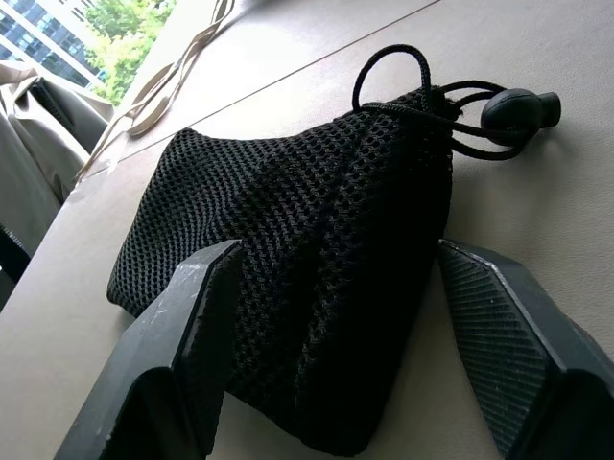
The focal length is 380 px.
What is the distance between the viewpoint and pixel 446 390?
8.6cm

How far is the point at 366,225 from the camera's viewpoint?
0.313 feet

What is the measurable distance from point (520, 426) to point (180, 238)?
0.141 m

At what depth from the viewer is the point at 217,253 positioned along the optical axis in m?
0.101

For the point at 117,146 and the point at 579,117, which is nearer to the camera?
the point at 579,117

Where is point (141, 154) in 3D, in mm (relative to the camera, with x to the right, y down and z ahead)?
(-137, -64, 311)

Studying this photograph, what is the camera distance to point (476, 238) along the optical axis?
100mm

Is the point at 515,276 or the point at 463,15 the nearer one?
the point at 515,276

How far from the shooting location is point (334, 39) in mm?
211

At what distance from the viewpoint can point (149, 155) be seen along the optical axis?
0.299 metres

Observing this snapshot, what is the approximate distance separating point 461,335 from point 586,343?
1.29 inches

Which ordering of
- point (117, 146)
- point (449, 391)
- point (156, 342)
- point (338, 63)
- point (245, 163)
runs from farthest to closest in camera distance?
point (117, 146) → point (338, 63) → point (245, 163) → point (449, 391) → point (156, 342)

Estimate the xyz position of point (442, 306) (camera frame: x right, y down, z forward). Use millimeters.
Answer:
(36, 20, 99)

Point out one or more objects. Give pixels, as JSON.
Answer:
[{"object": "mesh pouch", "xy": [288, 241]}]

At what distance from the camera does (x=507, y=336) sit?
0.069m

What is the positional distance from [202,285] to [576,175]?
96mm

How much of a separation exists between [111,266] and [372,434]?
0.175 metres

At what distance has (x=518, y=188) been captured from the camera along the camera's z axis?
0.335 ft
